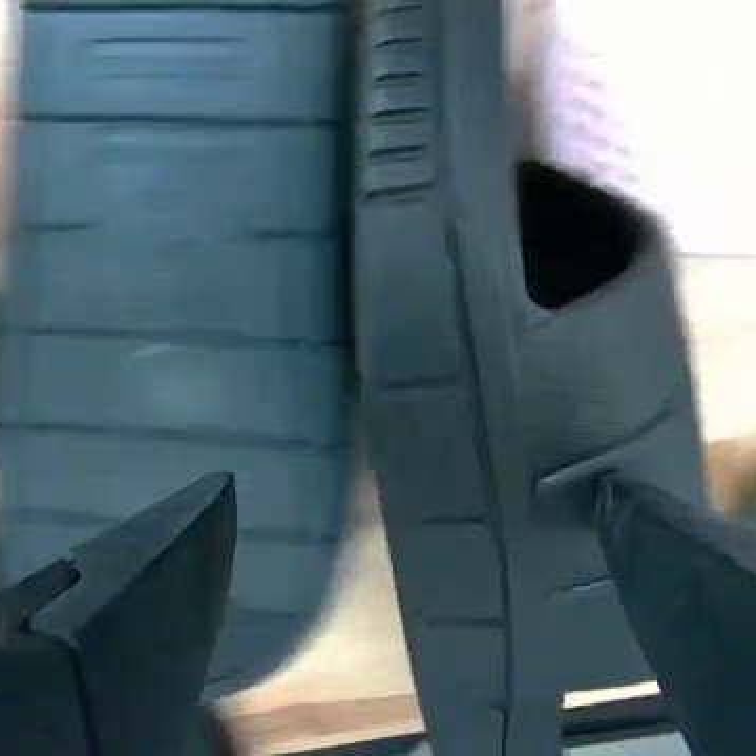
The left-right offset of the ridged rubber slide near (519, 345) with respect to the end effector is 13 mm right.
